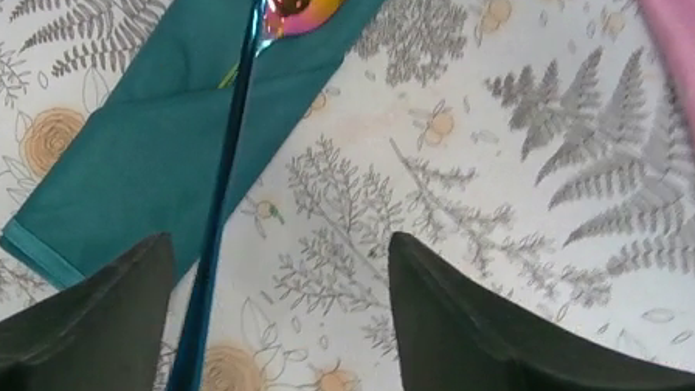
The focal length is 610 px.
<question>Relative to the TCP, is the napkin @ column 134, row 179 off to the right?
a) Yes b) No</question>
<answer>b) No</answer>
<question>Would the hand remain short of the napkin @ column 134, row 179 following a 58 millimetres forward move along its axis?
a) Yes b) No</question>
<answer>a) Yes</answer>
